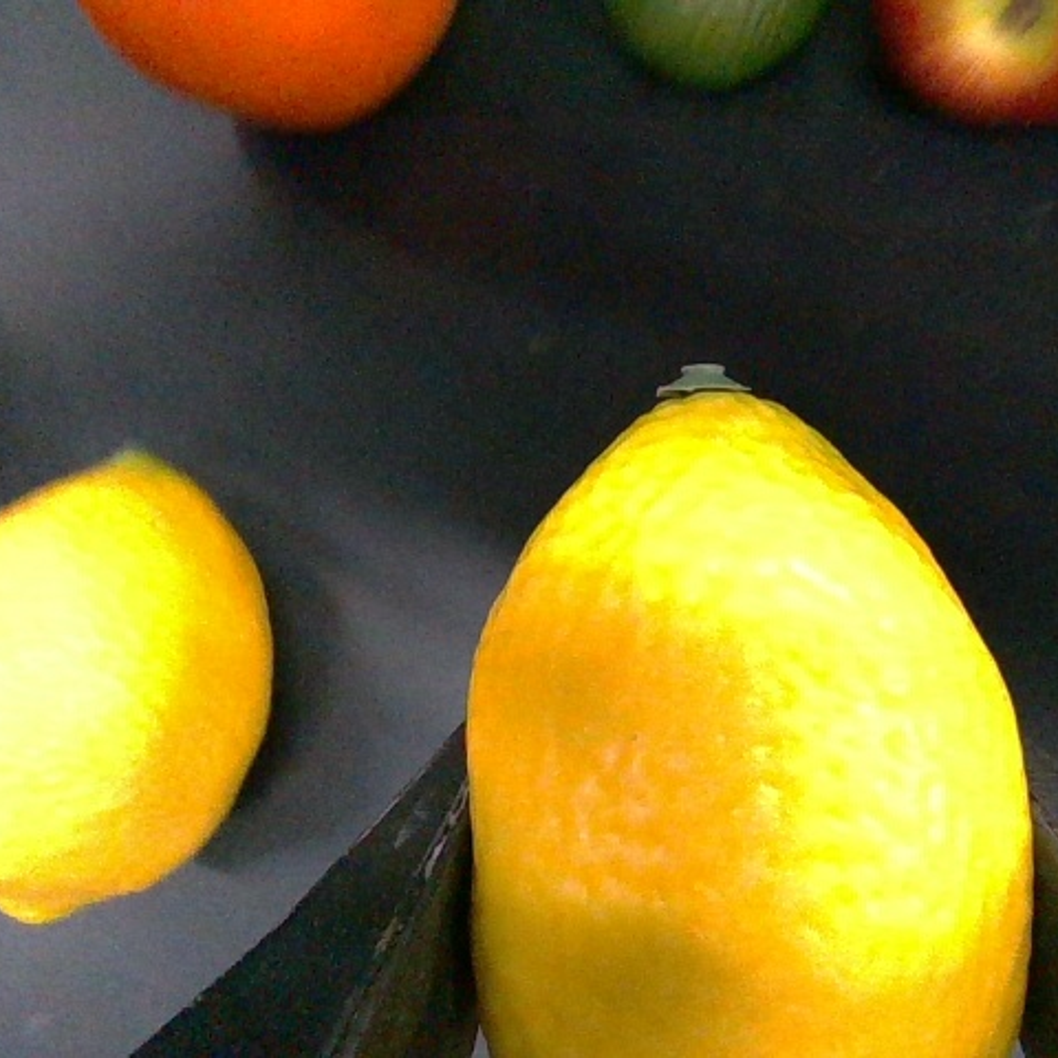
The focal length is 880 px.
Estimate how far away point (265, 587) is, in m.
0.23
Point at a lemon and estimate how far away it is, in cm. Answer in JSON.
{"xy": [754, 752], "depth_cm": 6.6}
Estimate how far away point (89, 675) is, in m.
0.16
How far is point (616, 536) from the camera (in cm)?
7.3
